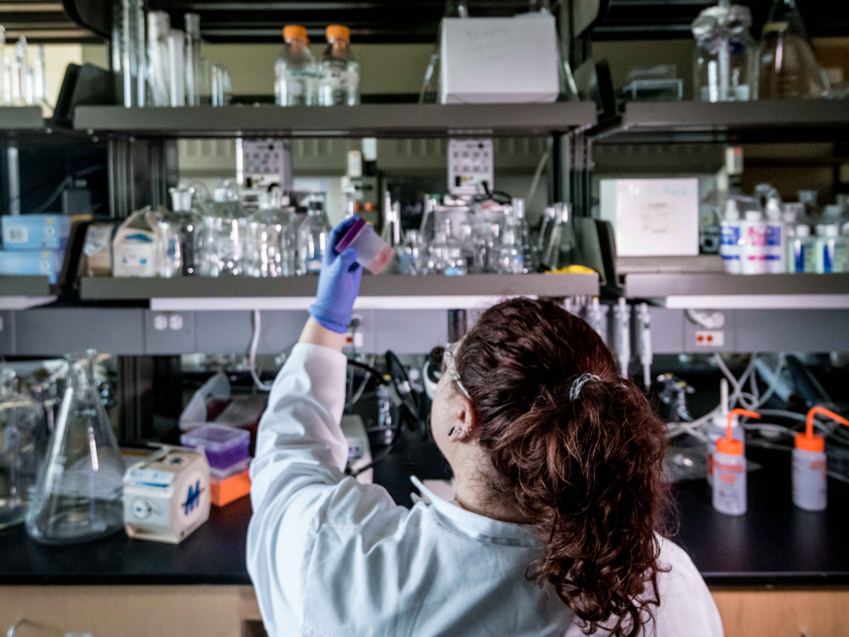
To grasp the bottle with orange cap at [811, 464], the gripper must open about 0.06 m.
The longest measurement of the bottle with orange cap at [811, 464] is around 0.19 m.
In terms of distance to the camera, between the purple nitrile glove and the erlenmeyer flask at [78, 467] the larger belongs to the erlenmeyer flask.
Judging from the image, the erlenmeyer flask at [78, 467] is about 0.35 m long.
